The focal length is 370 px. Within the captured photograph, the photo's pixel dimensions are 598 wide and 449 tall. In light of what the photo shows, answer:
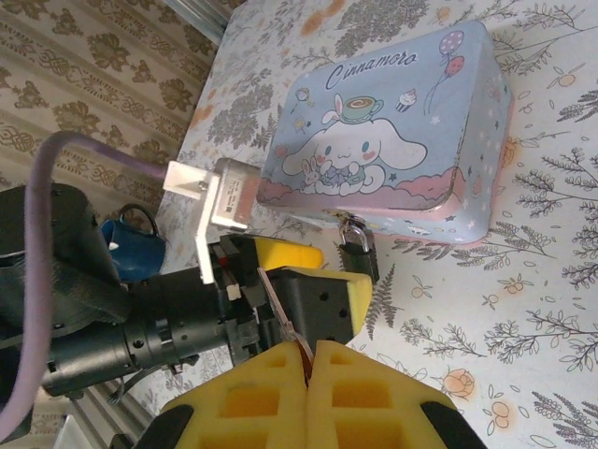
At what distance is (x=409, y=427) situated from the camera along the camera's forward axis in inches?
2.23

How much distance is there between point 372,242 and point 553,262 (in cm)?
12.1

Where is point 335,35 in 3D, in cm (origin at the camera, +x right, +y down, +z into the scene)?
(4.3, -23.7, 45.6)

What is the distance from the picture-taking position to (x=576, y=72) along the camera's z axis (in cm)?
24.6

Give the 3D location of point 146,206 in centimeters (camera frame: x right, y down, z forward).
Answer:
(-30.3, -3.5, 70.9)

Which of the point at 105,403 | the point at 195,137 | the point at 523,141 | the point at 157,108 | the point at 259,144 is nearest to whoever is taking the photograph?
the point at 523,141

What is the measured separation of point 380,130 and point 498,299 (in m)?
0.133

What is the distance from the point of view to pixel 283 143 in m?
0.317

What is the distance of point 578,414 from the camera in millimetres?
187

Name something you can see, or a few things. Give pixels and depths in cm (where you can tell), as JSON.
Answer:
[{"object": "padlock", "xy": [357, 253], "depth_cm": 28.4}, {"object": "key", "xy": [283, 315]}]

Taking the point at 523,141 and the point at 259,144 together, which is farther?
the point at 259,144

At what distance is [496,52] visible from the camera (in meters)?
0.292

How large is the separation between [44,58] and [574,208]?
737 millimetres

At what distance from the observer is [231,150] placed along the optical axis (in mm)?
534

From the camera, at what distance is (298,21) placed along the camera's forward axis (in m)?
0.531

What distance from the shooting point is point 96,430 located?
521 millimetres

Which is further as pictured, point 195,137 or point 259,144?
point 195,137
